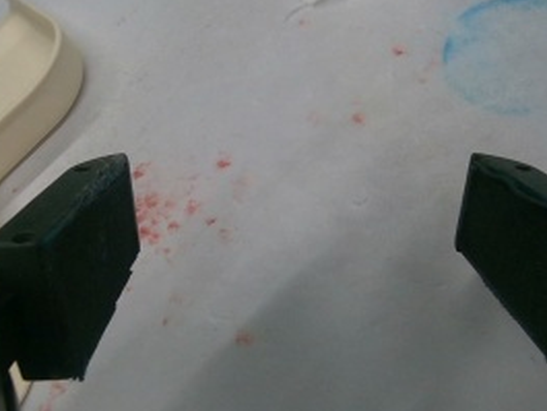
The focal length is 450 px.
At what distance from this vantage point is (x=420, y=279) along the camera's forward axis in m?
0.113

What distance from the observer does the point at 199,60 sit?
17.7 cm

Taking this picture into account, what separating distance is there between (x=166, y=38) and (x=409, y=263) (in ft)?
0.460

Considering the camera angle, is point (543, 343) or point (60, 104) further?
point (60, 104)

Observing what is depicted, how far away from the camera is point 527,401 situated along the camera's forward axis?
0.094 m

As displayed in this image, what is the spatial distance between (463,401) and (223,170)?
0.094 metres

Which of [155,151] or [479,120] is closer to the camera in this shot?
[479,120]

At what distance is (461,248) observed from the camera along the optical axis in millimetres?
104

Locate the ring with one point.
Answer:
(527,50)

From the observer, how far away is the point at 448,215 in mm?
118

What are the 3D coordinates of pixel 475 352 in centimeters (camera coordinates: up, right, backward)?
(-3.3, 4.6, -10.1)

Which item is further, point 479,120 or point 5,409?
point 479,120

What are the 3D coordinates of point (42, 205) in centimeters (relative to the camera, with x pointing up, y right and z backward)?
(0.0, -4.1, -8.0)

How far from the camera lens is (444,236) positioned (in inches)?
4.56

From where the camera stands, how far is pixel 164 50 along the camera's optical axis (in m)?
0.187

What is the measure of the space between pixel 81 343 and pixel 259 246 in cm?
6.2

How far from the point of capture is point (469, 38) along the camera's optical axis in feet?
0.470

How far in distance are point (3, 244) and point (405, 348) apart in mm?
87
